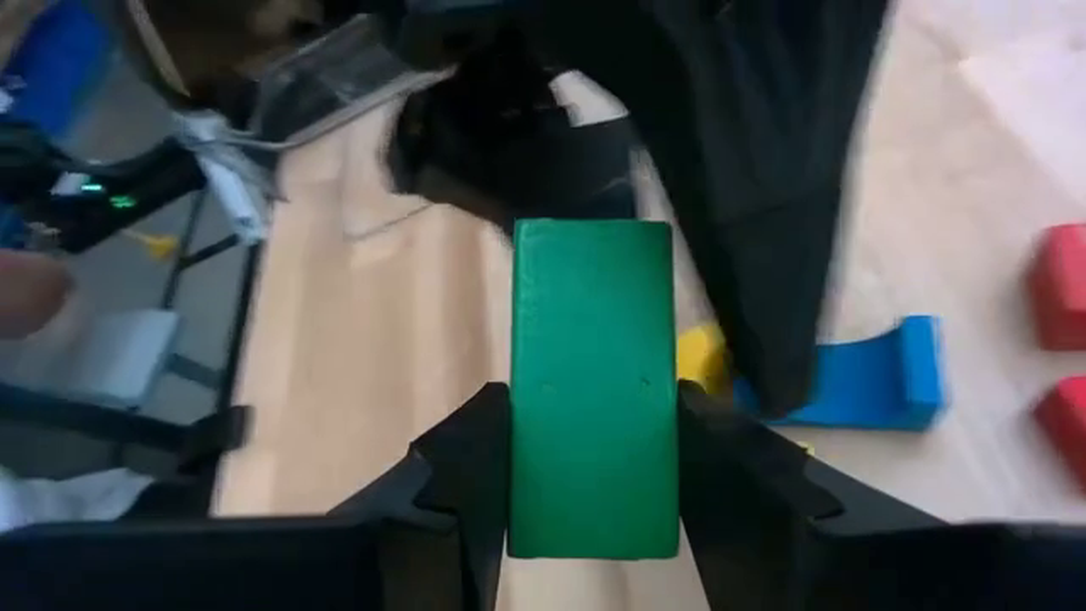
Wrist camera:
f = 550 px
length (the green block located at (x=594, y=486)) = 6 cm
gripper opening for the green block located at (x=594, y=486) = 3 cm
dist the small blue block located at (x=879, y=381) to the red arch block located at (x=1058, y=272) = 6 cm
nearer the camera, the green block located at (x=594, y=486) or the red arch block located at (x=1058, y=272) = the green block
